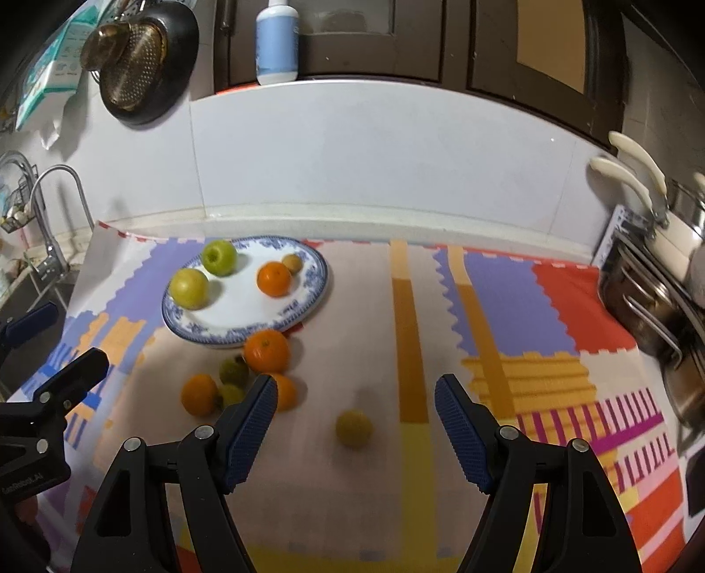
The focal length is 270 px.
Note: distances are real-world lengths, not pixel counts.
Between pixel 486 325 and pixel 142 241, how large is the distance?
1.934 ft

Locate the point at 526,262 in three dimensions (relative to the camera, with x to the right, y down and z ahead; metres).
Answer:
(0.280, -0.066, 0.382)

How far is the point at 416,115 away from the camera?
0.285 meters

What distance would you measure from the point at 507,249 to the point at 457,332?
208 millimetres

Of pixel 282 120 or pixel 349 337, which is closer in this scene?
pixel 349 337

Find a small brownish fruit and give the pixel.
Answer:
(291, 263)

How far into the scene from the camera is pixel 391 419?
8.14 inches

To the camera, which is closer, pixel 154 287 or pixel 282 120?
pixel 282 120

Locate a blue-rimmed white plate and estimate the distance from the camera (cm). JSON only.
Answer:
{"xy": [246, 324], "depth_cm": 27.1}

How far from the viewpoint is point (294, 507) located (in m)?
0.147

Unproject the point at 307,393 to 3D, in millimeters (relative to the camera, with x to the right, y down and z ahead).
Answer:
(-42, 77, 222)

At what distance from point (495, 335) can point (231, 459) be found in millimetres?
290

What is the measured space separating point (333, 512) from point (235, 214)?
0.421 meters

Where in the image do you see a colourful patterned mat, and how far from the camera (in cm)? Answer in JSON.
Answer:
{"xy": [506, 290], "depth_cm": 34.2}

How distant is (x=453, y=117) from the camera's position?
0.917 ft

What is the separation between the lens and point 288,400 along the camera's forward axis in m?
0.196

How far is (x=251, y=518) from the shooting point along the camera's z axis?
0.136 meters

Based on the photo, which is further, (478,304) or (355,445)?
(478,304)

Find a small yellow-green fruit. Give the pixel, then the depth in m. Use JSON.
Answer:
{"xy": [354, 428], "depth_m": 0.179}

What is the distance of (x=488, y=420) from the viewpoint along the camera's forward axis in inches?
3.03

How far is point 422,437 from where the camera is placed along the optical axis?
0.194m
